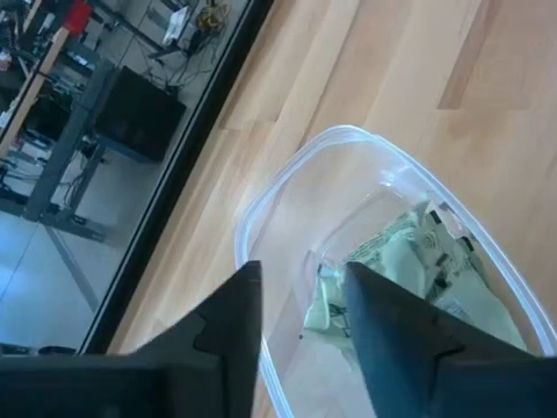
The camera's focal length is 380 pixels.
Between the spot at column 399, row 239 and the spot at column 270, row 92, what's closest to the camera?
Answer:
the spot at column 399, row 239
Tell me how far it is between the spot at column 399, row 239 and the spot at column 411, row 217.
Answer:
1.0cm
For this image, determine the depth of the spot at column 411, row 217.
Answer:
13.8cm
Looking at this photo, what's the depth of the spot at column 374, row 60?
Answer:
24.4cm
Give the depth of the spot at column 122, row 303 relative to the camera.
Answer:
34.7cm
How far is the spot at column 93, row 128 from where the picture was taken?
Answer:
222.1cm
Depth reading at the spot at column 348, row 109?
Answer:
24.4cm
